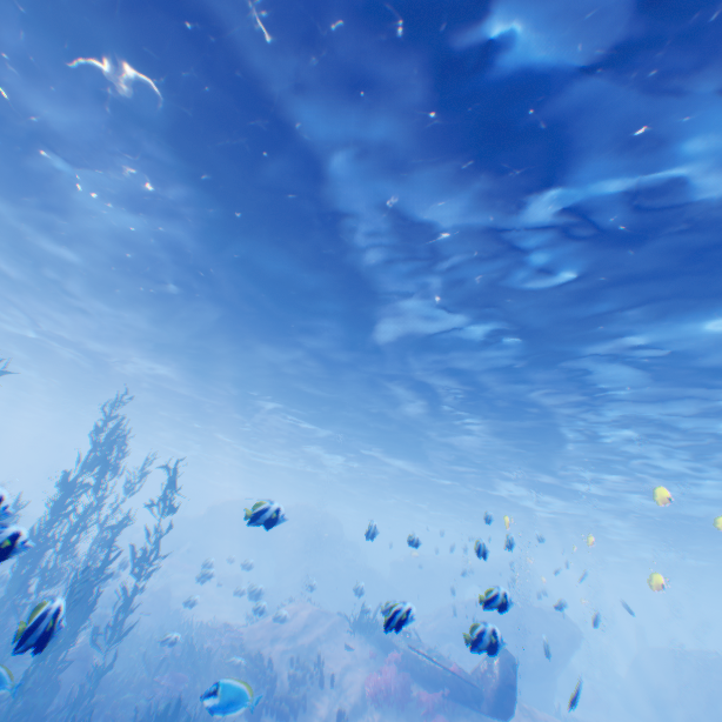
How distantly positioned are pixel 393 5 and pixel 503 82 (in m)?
2.02

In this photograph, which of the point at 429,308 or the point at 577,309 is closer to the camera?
the point at 577,309

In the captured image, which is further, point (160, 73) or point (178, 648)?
point (178, 648)

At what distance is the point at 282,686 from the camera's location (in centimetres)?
1336

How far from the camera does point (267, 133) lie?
773 centimetres

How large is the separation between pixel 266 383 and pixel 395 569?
30.2 metres

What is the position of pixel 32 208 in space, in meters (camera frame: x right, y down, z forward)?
(-9.98, -4.61, 11.60)

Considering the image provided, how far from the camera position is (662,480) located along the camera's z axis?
18927 mm

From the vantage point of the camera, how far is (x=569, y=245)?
8.34 meters

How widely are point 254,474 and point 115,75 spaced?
46.7 meters

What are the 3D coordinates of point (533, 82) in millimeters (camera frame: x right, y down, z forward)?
(2710, -4366, 5967)

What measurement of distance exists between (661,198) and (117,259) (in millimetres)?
15097

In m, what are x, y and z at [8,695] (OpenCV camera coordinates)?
(-7.79, 7.41, 8.28)

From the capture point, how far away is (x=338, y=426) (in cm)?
2328

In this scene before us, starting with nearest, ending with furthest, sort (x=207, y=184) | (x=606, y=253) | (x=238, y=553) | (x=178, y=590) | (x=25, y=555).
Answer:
(x=606, y=253) < (x=207, y=184) < (x=25, y=555) < (x=178, y=590) < (x=238, y=553)

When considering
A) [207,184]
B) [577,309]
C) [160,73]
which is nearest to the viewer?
[160,73]

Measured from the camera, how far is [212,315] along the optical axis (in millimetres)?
14806

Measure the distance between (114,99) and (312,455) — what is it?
90.3ft

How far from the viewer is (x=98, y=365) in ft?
77.2

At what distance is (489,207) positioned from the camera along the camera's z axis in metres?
8.00

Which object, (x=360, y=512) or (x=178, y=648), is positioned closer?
(x=178, y=648)

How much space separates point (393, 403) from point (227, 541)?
3081 centimetres

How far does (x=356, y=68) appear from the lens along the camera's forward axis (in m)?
6.37
